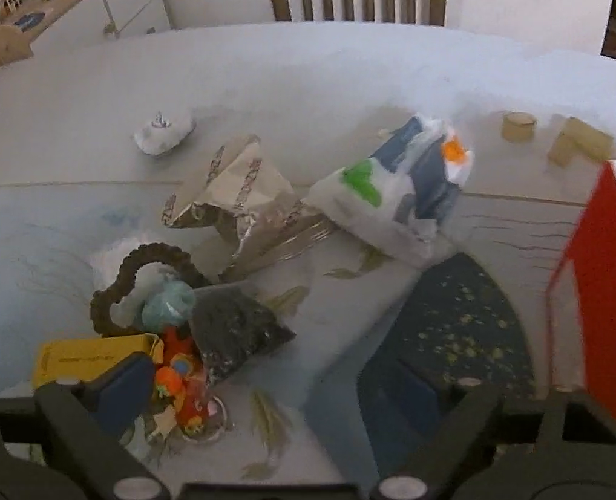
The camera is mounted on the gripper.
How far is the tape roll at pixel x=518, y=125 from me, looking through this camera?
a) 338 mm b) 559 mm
a
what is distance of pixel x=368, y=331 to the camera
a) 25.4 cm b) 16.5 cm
a
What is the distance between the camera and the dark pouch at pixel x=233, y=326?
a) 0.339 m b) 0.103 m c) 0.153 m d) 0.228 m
d
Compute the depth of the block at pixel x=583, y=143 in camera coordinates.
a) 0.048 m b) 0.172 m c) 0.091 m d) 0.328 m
d
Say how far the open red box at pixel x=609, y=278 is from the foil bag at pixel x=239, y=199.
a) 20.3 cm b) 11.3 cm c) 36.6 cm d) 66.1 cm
a
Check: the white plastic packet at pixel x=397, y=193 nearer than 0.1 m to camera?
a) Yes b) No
b
